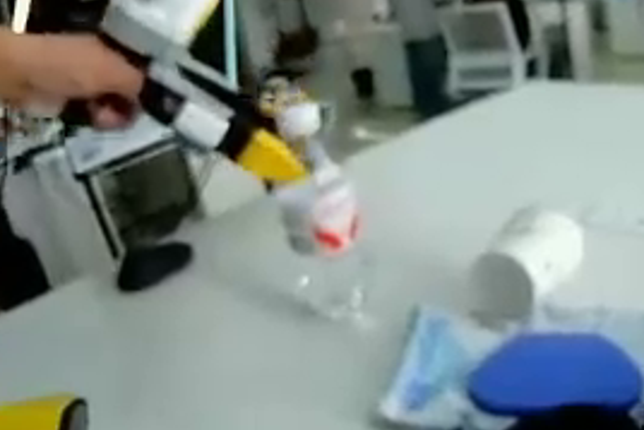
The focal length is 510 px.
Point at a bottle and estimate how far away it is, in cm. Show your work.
Location: (320, 212)
Endpoints: (281, 219), (357, 206)
Size in the image = sqrt((357 - 281)^2 + (219 - 206)^2) = 77 px
Physical size ≈ 6.0 cm
Distance = focal length * physical size / size in the image = 510 * 6.0 / 77 = 39.7 cm
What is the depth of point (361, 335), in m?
0.388
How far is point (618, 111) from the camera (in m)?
0.796
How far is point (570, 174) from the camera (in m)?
0.594
